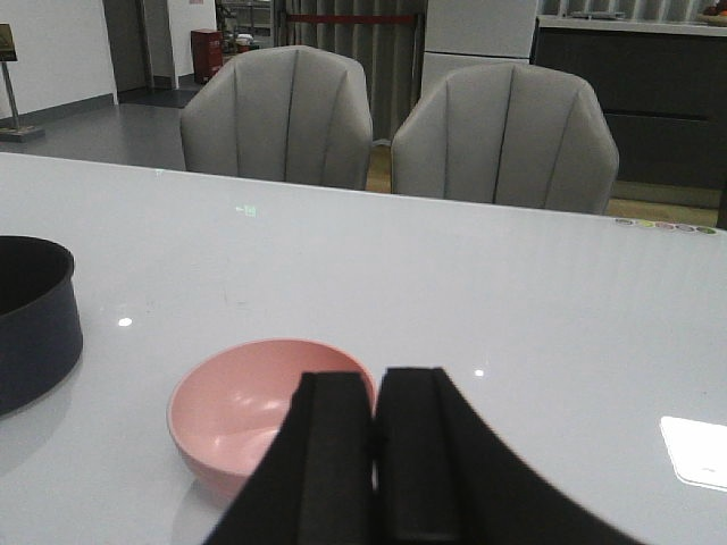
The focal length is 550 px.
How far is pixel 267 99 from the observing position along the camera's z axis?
1.378 m

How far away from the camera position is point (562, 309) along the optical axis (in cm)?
59.4

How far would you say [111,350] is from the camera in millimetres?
508

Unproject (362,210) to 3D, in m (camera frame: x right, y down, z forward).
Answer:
(-0.008, -0.077, 0.847)

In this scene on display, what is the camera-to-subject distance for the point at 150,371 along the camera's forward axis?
482 mm

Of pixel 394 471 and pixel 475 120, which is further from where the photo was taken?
pixel 475 120

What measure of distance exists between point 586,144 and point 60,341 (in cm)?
105.7

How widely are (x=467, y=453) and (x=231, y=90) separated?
139.0 cm

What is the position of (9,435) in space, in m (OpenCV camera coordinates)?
(-0.264, 0.129, 0.412)

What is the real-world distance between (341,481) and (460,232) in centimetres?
70.6

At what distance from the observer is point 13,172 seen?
99.1cm

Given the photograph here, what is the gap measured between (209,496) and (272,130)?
114.1cm

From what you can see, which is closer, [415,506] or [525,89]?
[415,506]

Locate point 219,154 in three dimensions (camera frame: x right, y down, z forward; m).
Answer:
(-0.363, -0.259, 1.365)

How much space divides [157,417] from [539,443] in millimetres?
291

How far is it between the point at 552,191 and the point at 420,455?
1.234 meters

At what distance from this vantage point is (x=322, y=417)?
0.102 m

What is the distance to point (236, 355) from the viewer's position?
419 millimetres

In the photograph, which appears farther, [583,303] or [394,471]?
[583,303]

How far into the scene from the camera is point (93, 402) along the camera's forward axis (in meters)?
0.445

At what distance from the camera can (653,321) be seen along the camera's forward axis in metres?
0.578

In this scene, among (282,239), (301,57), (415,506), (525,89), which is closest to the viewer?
(415,506)

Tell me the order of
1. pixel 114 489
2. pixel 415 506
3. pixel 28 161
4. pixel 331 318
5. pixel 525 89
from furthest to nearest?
pixel 525 89, pixel 28 161, pixel 331 318, pixel 114 489, pixel 415 506
